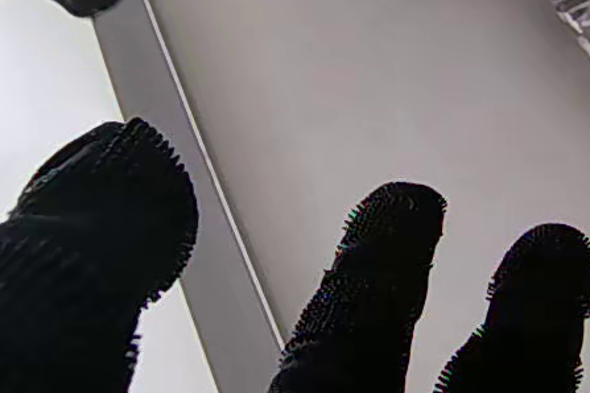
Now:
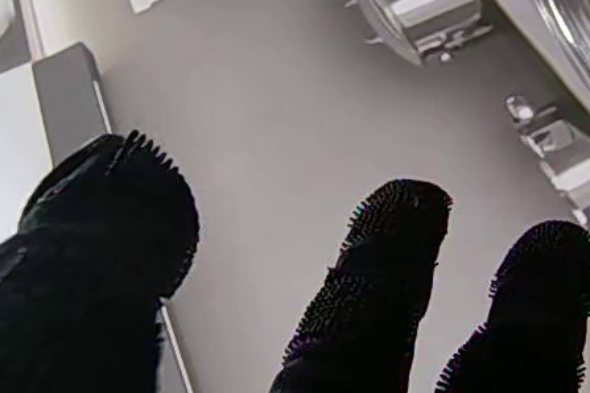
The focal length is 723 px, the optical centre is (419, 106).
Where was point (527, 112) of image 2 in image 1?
out of view
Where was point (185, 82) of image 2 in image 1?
out of view
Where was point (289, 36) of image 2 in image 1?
out of view
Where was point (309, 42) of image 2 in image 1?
out of view
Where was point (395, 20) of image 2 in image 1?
out of view
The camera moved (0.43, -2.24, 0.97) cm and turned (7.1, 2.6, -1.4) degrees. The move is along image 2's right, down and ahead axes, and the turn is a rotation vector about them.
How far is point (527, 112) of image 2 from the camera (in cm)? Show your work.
Same point in image 1: out of view, so can't triangulate
Depth by eye ≈ 54.9 cm
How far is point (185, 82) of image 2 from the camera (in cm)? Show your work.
Same point in image 1: out of view, so can't triangulate
Depth by eye ≈ 61.0 cm
